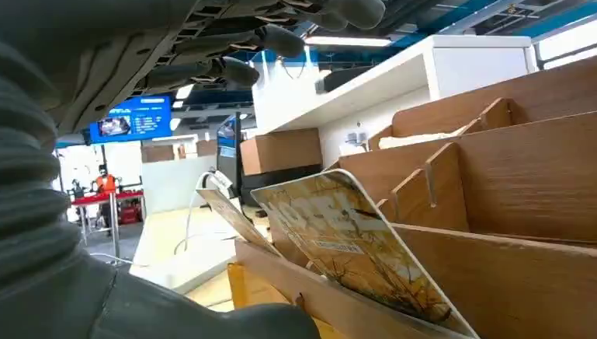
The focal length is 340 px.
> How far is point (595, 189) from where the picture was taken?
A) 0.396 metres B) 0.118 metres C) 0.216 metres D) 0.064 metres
B
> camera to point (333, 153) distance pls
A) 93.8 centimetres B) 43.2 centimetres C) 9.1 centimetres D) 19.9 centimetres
A
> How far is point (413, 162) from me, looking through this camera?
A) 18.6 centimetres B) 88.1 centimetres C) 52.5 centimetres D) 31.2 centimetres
A
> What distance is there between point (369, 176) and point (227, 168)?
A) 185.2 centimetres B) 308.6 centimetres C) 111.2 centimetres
C
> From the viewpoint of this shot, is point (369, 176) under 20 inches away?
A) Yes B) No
A
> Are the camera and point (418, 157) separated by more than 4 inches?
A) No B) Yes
B
